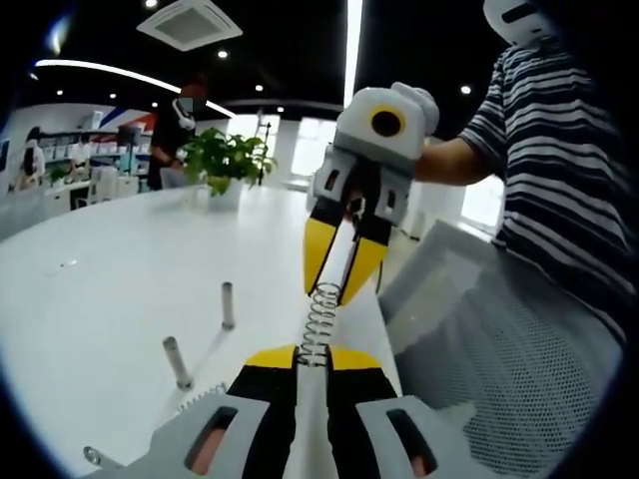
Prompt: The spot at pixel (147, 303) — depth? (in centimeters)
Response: It's 20.5 cm away.

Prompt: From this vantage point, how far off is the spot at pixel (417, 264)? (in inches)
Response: Roughly 12.3 in from the viewpoint.

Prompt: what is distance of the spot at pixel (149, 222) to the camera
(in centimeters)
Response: 49.4 cm or so.

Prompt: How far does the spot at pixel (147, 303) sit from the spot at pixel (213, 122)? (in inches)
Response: Straight line: 218.2 in.

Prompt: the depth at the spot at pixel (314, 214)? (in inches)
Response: About 5.6 in.

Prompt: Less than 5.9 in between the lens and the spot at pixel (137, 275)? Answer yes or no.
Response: no

